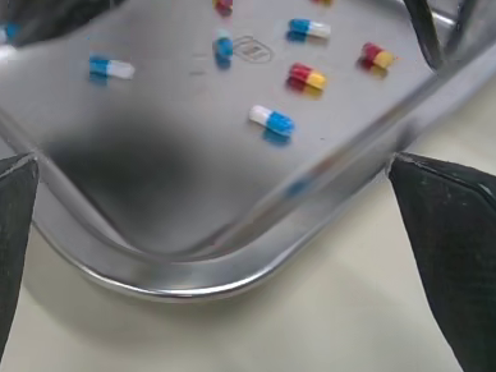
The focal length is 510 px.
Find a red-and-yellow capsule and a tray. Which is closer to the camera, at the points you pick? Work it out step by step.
Red-and-yellow capsule: at (373, 56), depth ≈ 26.1 cm
Tray: at (166, 197), depth ≈ 18.6 cm
Depths: 18.6 < 26.1
Closer to the camera: tray
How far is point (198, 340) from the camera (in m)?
0.146
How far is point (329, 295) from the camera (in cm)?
16.1
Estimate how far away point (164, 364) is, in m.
0.140
